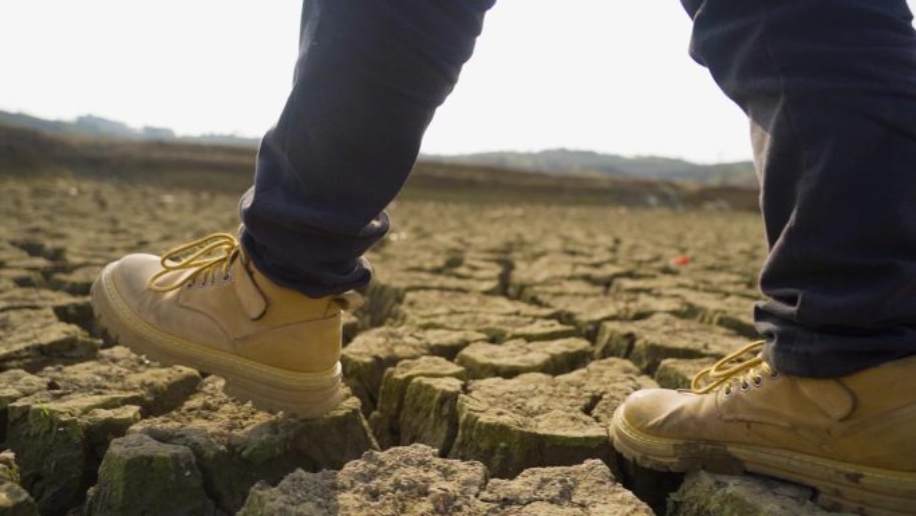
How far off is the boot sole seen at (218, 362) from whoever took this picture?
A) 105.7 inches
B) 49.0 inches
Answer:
B) 49.0 inches
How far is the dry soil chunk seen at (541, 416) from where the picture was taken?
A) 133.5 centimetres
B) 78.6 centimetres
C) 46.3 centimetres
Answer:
A) 133.5 centimetres
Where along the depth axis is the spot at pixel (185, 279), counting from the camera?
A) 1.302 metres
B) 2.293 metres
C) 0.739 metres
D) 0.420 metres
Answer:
A) 1.302 metres
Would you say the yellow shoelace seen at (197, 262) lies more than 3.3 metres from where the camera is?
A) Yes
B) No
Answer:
B) No
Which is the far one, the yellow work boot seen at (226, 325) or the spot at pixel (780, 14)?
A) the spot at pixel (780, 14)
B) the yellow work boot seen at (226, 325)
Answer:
B) the yellow work boot seen at (226, 325)
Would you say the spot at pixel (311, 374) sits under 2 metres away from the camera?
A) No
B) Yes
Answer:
B) Yes
